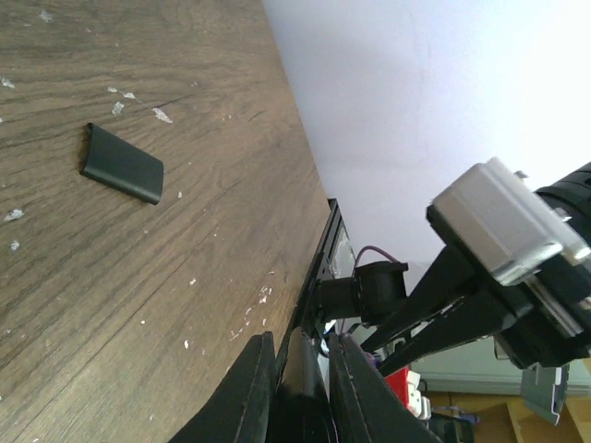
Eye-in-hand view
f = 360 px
| est. distance the spot at pixel <169, 58> to the spot at pixel <361, 161> (m) | 0.498 |
| est. distance the spot at pixel <166, 248> to the spot at pixel <83, 304> (m) | 0.085 |
| est. distance the spot at pixel <223, 294> to the spot at pixel <303, 396> (m) | 0.291 |
